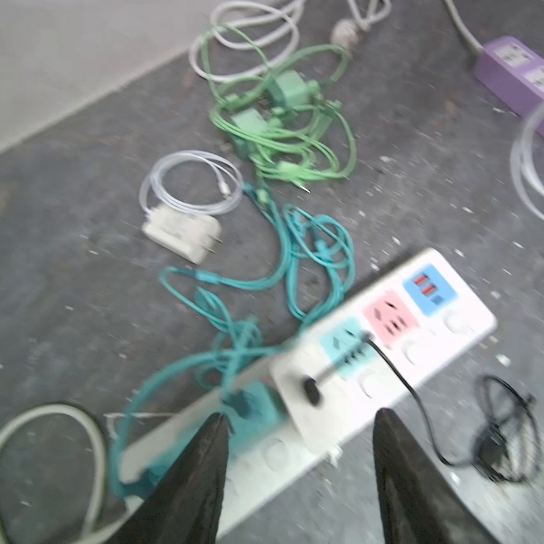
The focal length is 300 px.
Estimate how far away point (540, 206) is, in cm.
32.0
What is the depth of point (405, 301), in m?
0.256
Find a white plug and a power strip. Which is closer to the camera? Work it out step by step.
White plug: at (185, 233), depth ≈ 30.0 cm
Power strip: at (424, 316), depth ≈ 24.9 cm
Comparison: 24.9 < 30.0
Closer: power strip
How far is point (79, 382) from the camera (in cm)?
27.3
